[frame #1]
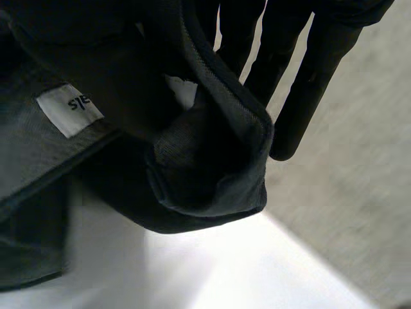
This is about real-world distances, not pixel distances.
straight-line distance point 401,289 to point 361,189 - 8 in.
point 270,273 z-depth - 15 in.
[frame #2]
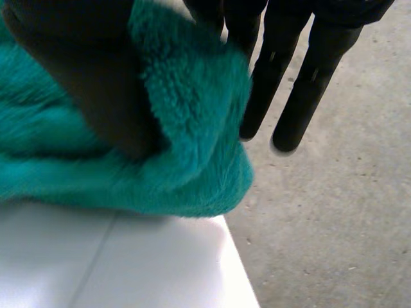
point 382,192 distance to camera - 22 in.
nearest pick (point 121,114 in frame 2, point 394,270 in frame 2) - Point 121,114 in frame 2.
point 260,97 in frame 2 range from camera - 6 in.
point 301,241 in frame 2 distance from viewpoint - 22 in.
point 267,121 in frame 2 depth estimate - 19 in.
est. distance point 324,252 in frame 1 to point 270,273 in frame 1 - 10 in.
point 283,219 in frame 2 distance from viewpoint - 21 in.
